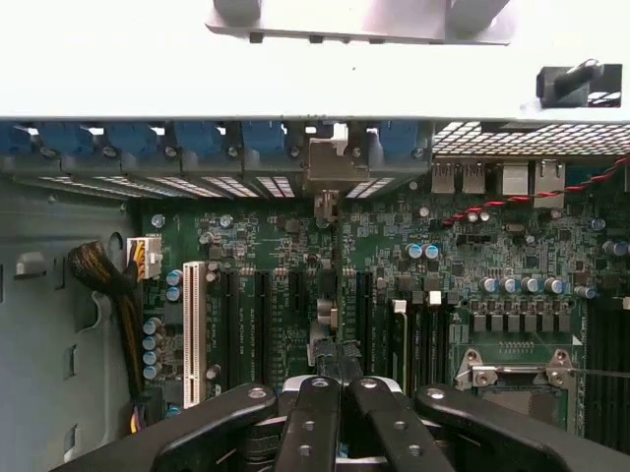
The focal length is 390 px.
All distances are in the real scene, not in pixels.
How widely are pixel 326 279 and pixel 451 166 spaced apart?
0.097 metres

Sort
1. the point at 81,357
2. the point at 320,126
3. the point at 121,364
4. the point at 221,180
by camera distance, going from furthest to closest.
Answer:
1. the point at 121,364
2. the point at 81,357
3. the point at 221,180
4. the point at 320,126

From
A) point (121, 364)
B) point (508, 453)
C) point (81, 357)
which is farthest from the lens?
point (121, 364)

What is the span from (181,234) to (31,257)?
0.090m

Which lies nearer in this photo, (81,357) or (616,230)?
(81,357)

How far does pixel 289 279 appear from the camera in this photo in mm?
232

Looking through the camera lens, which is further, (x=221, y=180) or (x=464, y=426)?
(x=221, y=180)

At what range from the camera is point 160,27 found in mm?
251

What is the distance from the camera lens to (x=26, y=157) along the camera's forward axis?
127 millimetres

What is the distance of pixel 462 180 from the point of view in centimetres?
22.4

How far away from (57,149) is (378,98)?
10.1 centimetres

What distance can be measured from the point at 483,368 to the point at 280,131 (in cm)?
19.8

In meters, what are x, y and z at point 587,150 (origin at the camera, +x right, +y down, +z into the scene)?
(0.139, -0.046, 0.195)

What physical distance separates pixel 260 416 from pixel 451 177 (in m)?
0.174

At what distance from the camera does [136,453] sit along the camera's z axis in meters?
0.077

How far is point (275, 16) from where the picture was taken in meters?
0.249

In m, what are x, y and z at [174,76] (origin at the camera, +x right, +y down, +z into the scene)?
(-0.031, -0.037, 0.086)

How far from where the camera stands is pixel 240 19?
0.249m

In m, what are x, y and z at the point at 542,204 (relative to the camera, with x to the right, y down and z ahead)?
(0.124, -0.020, 0.209)

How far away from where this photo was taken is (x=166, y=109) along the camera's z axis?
8.6 centimetres

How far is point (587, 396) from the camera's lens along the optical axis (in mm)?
239

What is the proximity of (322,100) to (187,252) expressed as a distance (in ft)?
0.575

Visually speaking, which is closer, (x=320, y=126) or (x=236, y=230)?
(x=320, y=126)
